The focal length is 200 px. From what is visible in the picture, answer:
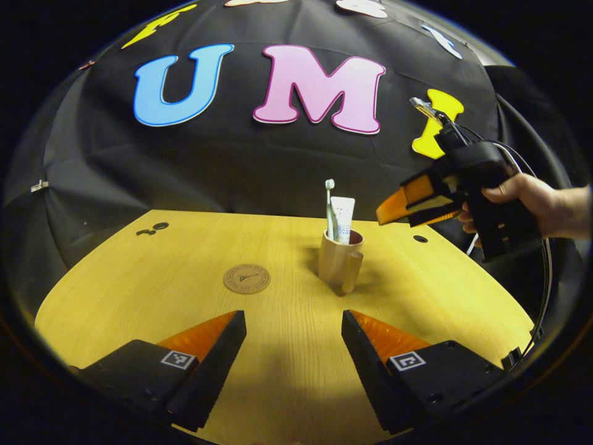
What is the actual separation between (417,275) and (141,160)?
0.849 metres

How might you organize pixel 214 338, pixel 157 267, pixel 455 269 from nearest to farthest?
1. pixel 214 338
2. pixel 157 267
3. pixel 455 269

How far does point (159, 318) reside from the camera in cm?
21.2

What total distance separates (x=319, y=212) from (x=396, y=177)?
292 millimetres

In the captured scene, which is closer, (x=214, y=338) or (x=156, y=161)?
(x=214, y=338)

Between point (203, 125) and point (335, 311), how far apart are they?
0.583 m

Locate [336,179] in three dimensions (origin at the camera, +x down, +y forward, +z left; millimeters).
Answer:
(-148, 577, -122)

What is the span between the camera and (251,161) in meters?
0.527

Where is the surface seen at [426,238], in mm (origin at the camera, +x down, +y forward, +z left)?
(59, 570, -444)

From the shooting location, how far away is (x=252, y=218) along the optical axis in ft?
2.002

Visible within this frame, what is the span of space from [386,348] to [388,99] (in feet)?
2.113

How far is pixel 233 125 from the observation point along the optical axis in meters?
0.456

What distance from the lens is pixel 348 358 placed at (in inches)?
7.62

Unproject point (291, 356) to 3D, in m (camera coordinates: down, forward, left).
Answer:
(0.192, 0.197, 0.006)

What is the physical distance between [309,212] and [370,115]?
0.399 meters

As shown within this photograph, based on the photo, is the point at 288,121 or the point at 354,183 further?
the point at 354,183

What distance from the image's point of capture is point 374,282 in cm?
35.0

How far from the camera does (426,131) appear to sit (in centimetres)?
47.8

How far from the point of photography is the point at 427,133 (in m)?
0.483

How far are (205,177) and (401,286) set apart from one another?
0.608 m

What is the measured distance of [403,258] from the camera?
17.25 inches

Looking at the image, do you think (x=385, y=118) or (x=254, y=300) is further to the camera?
(x=385, y=118)

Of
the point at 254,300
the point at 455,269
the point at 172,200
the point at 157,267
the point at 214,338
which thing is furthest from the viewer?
the point at 172,200
